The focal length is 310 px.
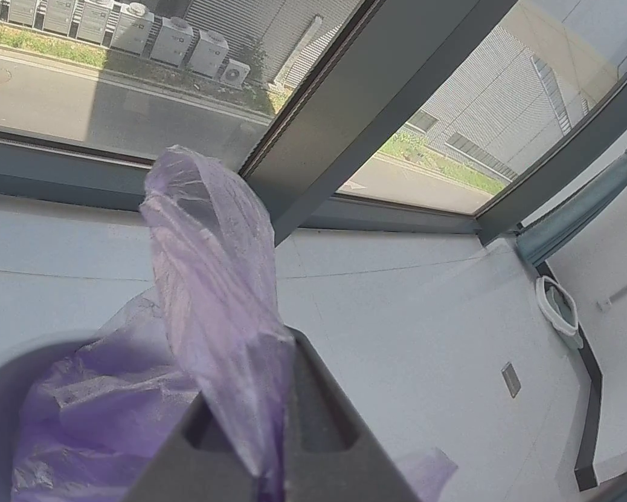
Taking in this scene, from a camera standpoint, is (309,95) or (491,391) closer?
(309,95)

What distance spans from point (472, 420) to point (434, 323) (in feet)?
1.005

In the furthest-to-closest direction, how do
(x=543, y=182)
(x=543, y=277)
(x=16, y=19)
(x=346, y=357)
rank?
(x=543, y=277) → (x=543, y=182) → (x=346, y=357) → (x=16, y=19)

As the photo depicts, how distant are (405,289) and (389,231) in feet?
0.709

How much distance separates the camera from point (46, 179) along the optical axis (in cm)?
38.0

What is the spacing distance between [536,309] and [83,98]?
229.5 centimetres

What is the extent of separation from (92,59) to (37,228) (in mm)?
285

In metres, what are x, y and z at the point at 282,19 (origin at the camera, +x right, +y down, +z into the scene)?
(-0.037, -0.341, 0.385)

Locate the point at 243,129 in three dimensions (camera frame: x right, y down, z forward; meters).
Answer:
(-0.132, -0.229, 0.559)

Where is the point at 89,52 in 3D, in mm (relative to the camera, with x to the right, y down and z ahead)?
(-317, -269, 313)

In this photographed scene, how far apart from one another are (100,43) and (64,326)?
1.356 feet

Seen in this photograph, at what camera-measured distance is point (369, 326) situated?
0.782 m

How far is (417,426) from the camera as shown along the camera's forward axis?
2.342 ft

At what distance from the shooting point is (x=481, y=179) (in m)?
1.254

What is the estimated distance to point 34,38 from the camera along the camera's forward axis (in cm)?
25.6

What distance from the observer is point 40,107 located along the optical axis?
34.8 cm

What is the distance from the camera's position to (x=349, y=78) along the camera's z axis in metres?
0.433

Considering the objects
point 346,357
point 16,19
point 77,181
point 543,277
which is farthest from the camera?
point 543,277

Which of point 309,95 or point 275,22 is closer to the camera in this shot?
point 275,22

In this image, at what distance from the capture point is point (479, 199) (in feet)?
4.796

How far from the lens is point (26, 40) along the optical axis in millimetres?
252

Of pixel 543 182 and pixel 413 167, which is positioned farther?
pixel 543 182

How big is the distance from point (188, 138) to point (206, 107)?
0.076m
